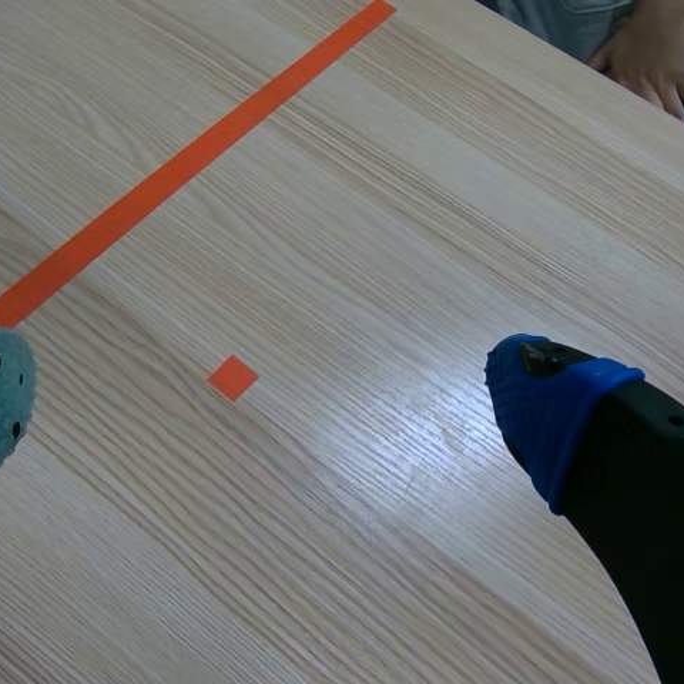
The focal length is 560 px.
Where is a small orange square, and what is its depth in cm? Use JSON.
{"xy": [231, 375], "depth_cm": 29.9}
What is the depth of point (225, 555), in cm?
26.2
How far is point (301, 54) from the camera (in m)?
0.41
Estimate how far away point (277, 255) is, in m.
0.34
